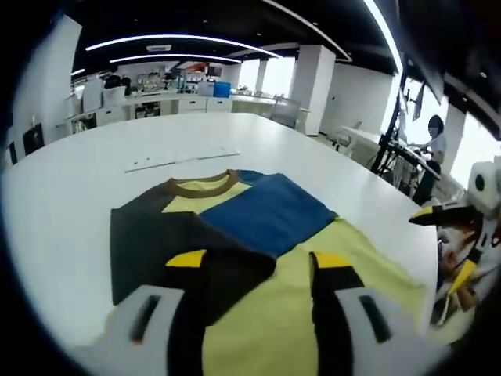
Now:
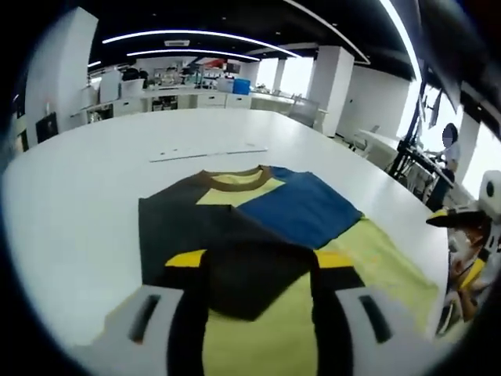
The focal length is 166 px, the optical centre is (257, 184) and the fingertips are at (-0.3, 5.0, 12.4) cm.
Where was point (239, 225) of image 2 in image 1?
[201, 232]
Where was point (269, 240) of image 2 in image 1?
[229, 246]
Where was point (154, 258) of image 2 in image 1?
[122, 268]
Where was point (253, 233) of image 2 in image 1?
[213, 240]
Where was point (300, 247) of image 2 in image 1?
[261, 252]
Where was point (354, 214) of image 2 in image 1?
[327, 214]
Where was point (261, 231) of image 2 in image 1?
[221, 237]
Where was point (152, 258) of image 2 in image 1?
[120, 268]
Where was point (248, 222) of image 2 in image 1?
[209, 229]
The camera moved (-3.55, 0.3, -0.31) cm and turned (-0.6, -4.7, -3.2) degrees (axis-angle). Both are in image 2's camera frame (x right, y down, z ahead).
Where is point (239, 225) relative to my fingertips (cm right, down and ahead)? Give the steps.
In image 1: (201, 232)
Lens distortion: too large to triangulate
Depth by eye ~ 19.9 cm
Right of the camera ~ -2.2 cm
Down from the camera ~ 5.2 cm
From the fingertips = (right, down, depth) - fingertips = (-2.2, 5.2, 19.9) - (-0.3, 5.0, 12.4) = (-1.9, 0.2, 7.5) cm
Would the fingertips close on that exact spot? no
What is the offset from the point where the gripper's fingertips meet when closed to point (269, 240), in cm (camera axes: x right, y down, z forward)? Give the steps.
In image 1: (229, 246)
Lens distortion: too large to triangulate
Depth by eye ~ 18.1 cm
Right of the camera ~ 1.3 cm
Down from the camera ~ 6.4 cm
From the fingertips = (right, down, depth) - fingertips = (1.3, 6.4, 18.1) - (-0.3, 5.0, 12.4) = (1.6, 1.4, 5.7) cm
Would the fingertips close on that exact spot? no
